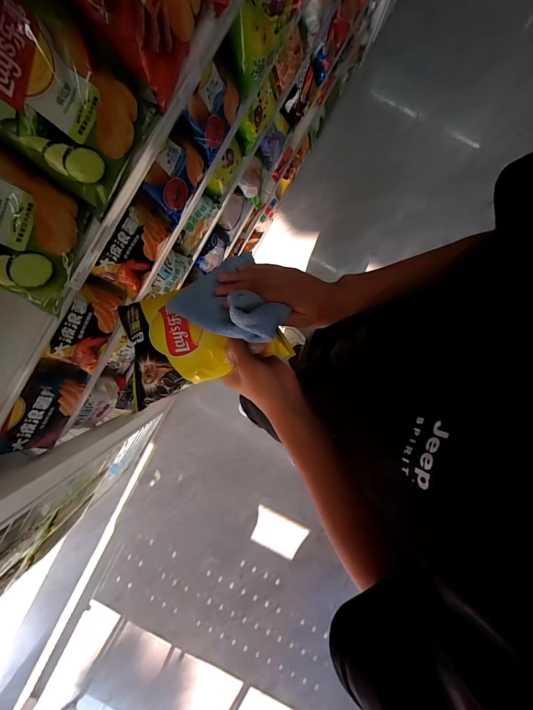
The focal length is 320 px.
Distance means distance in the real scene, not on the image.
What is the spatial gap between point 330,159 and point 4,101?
1534 millimetres

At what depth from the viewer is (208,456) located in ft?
5.047

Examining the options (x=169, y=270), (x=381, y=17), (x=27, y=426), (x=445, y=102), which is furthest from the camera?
(x=445, y=102)

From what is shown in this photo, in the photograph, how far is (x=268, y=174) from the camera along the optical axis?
1001 millimetres

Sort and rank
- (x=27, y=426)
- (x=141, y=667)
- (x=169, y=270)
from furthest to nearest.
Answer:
(x=141, y=667) → (x=169, y=270) → (x=27, y=426)

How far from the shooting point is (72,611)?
1518 mm

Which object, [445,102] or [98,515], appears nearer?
[98,515]

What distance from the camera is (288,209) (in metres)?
1.512

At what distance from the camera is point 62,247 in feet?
1.122

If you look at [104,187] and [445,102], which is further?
[445,102]

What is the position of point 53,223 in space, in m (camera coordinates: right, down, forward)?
(-0.238, -0.148, 0.330)

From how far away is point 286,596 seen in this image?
5.151 ft

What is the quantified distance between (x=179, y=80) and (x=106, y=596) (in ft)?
6.407

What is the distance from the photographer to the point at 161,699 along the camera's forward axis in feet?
5.083

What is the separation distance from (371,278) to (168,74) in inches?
14.49

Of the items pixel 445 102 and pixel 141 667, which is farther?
pixel 445 102

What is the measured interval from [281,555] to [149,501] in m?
0.657

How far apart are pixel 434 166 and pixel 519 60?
0.520 meters

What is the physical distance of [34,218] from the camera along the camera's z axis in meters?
0.314

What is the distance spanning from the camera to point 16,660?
155.7 cm

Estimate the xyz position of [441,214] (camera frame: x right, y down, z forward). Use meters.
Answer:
(0.763, -0.632, 1.425)

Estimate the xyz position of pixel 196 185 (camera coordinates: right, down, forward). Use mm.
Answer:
(-139, -333, 590)

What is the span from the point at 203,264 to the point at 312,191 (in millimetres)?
899
